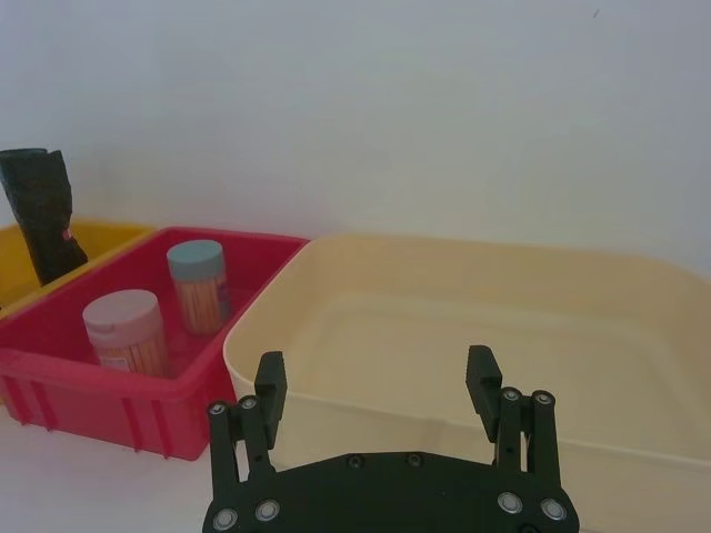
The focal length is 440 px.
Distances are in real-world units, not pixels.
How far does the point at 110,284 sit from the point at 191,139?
0.181 m

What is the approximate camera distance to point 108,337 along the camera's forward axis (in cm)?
29.5

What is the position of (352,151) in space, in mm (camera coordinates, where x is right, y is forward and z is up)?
(-5, 439, 116)

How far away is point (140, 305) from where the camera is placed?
1.028 ft

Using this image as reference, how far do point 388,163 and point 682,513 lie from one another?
341mm

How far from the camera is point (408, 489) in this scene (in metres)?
0.105

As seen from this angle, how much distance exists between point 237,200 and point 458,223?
9.86 inches

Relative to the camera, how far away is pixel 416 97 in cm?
39.6

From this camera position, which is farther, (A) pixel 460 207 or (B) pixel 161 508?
(A) pixel 460 207

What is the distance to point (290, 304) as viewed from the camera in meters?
0.387

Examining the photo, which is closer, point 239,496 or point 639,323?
point 239,496

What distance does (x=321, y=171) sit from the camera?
0.459 m

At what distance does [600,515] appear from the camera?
8.63 inches

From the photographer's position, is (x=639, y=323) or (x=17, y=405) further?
(x=639, y=323)

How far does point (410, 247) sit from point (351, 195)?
0.083 m

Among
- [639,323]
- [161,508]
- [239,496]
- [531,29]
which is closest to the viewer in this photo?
[239,496]

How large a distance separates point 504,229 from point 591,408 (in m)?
0.179

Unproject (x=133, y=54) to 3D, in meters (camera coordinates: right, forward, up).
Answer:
(-0.233, 0.451, 0.222)

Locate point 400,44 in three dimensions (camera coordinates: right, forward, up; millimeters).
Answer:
(37, 378, 193)

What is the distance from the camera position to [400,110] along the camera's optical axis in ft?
1.332

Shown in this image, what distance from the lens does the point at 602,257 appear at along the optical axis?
406 mm

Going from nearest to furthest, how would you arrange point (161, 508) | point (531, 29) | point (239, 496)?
1. point (239, 496)
2. point (161, 508)
3. point (531, 29)

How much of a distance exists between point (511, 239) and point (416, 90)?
171 millimetres
